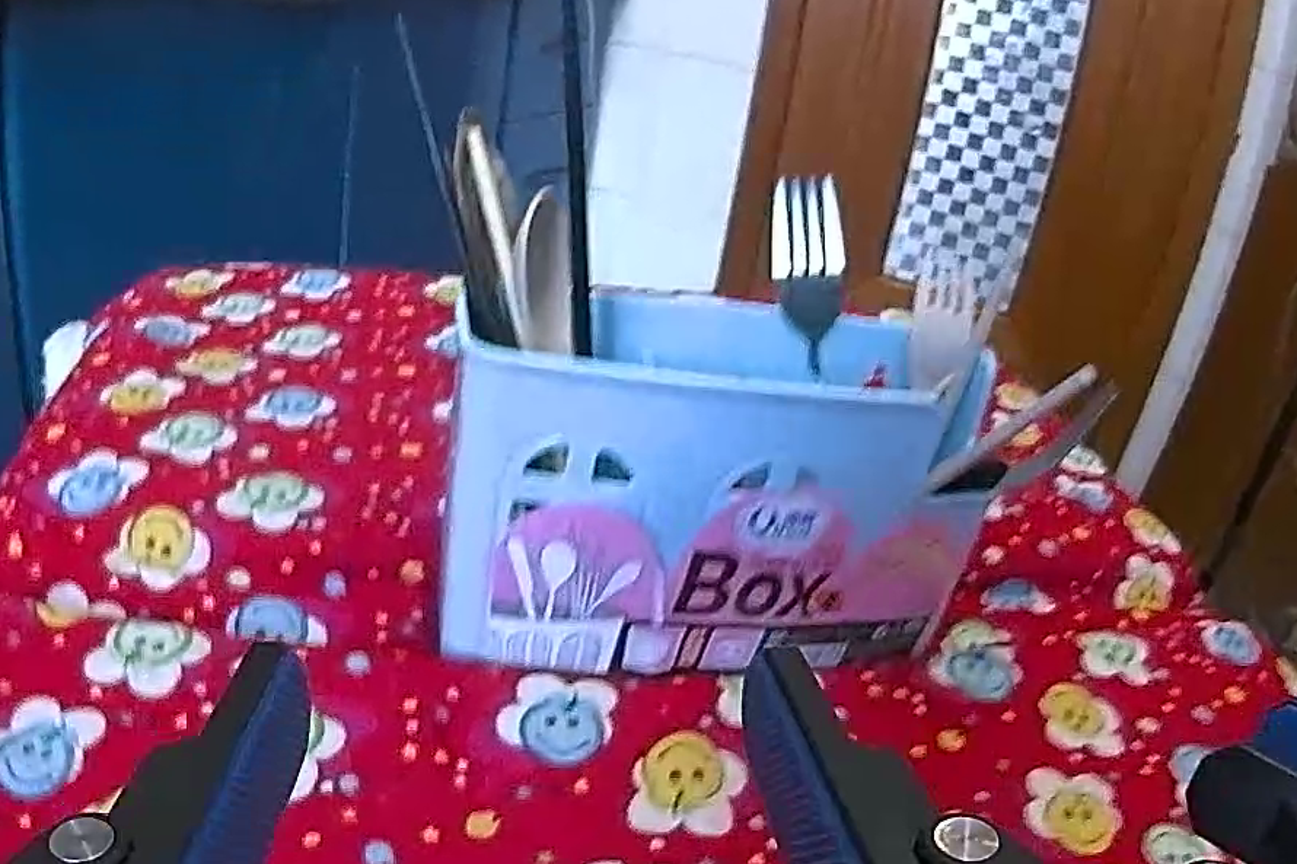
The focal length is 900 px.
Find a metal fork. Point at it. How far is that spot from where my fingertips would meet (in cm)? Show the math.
Where the fingertips would meet: pixel (532, 663), depth ~ 13.1 cm
Metal fork: pixel (809, 229), depth ~ 29.5 cm
Forward = object depth - fingertip depth = 29.5 - 13.1 = 16.4 cm
Right of the fingertips ~ 9.5 cm
Down from the fingertips ~ -10.3 cm
Total distance = sqrt(forward**2 + right**2 + down**2) = sqrt(16.4**2 + 9.5**2 + (-10.3)**2) = 21.6 cm
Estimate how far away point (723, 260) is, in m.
1.685
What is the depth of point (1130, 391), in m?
1.405
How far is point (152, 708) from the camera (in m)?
0.249
